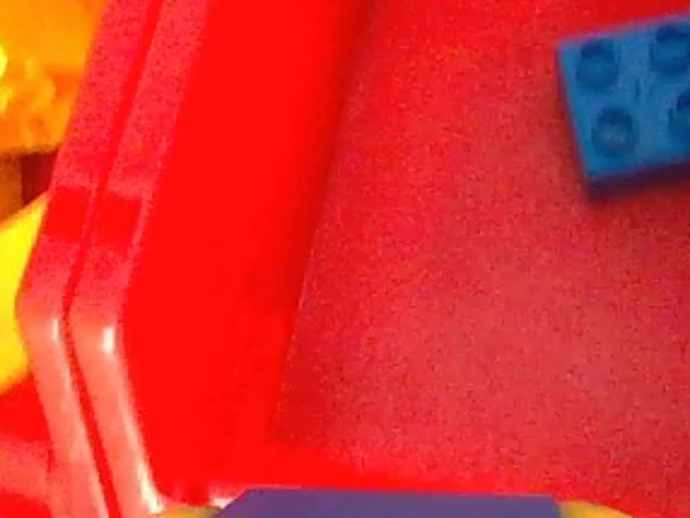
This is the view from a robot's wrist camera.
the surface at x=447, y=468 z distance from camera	20.4 centimeters
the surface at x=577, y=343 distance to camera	20.3 centimeters
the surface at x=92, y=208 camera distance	15.1 centimeters
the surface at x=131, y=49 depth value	15.8 centimeters
